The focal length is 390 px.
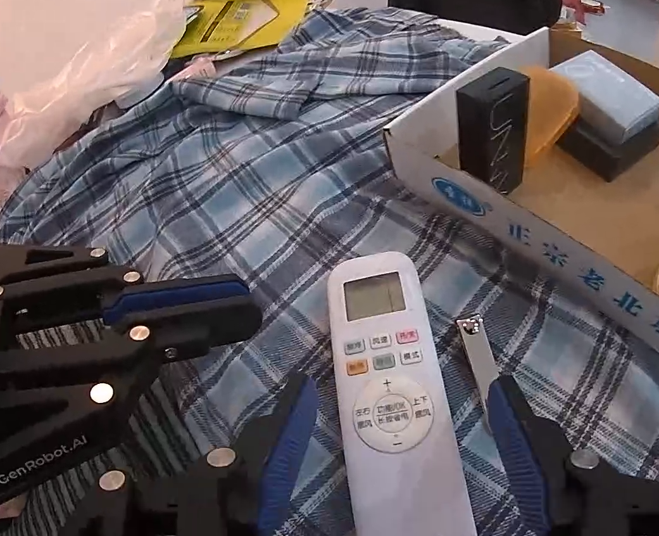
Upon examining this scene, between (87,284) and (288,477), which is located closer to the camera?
(288,477)

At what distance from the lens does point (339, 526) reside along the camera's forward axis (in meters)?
0.125

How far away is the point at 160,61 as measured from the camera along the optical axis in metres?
0.365

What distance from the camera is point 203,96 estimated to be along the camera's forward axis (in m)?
0.309

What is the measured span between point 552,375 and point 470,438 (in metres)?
0.043

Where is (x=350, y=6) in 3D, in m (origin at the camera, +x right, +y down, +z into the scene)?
(0.045, -1.277, 1.599)

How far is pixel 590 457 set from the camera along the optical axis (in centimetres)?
6.4

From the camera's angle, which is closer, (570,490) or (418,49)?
(570,490)

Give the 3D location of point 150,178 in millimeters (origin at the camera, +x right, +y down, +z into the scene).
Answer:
(-141, -68, 275)

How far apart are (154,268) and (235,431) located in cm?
11.4

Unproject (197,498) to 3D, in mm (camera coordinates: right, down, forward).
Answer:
(-29, 45, 65)

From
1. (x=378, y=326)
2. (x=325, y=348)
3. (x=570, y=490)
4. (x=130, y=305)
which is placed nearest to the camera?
(x=570, y=490)

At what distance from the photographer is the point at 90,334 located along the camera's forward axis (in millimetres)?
198

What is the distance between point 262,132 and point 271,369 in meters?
0.198

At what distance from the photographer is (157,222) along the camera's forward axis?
267mm

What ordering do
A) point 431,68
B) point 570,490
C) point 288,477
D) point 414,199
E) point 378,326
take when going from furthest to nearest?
point 431,68, point 414,199, point 378,326, point 288,477, point 570,490

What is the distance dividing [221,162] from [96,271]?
0.172m

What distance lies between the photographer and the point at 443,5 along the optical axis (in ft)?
3.606

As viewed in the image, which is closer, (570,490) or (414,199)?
(570,490)

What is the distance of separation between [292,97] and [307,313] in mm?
195

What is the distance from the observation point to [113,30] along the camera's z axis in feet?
1.444

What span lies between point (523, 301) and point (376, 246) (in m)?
0.079

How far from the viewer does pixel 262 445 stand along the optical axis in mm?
84
